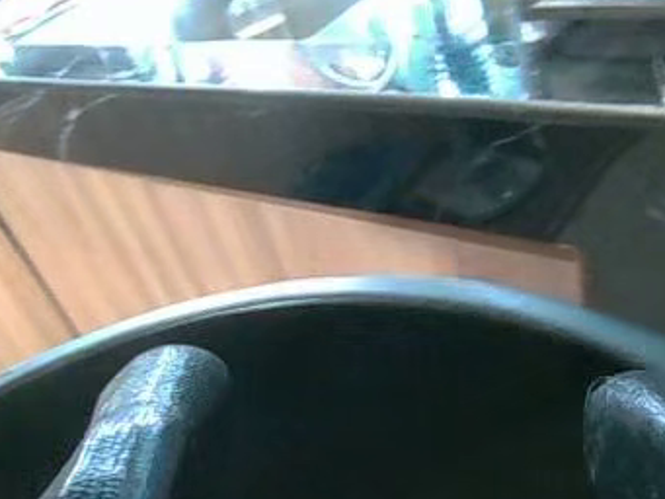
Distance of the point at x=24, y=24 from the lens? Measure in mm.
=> 1062
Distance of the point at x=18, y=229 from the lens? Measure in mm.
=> 1098
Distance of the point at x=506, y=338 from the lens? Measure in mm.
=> 182
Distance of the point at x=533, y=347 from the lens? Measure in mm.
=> 178
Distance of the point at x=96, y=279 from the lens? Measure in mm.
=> 1011
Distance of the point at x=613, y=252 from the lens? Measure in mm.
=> 445
